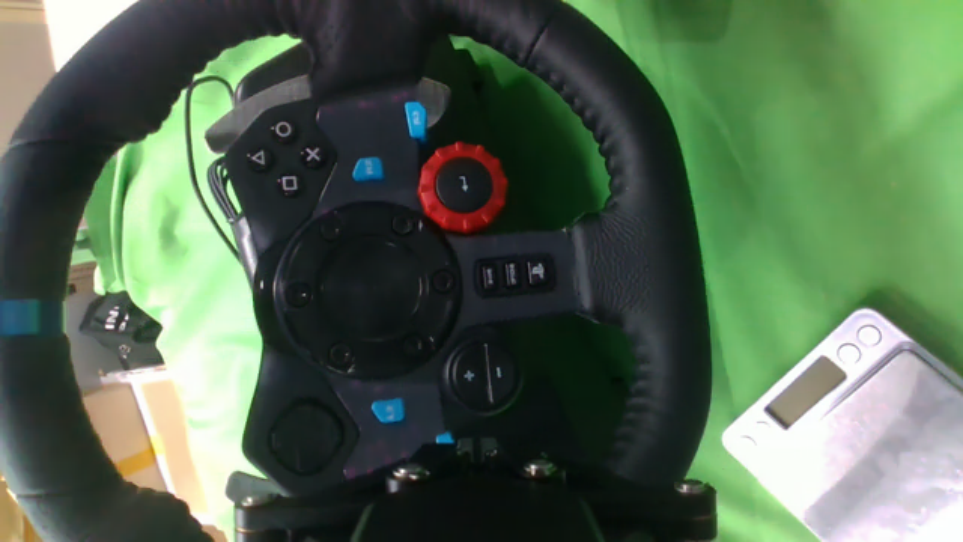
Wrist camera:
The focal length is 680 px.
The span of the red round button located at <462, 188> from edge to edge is 3 cm.
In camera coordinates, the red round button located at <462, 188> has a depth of 27 cm.
